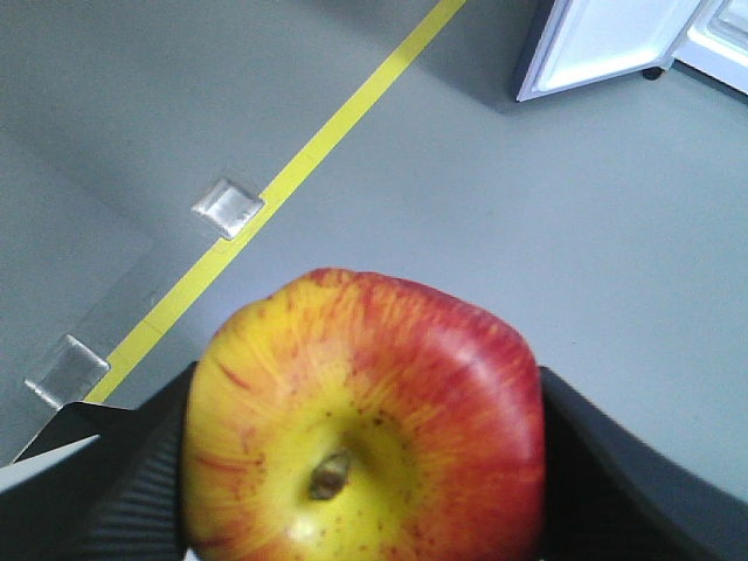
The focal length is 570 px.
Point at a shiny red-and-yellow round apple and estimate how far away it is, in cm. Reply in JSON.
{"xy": [364, 409], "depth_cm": 9.6}
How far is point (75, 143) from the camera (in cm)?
130.5
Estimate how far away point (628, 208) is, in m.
1.254
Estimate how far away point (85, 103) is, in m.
1.352
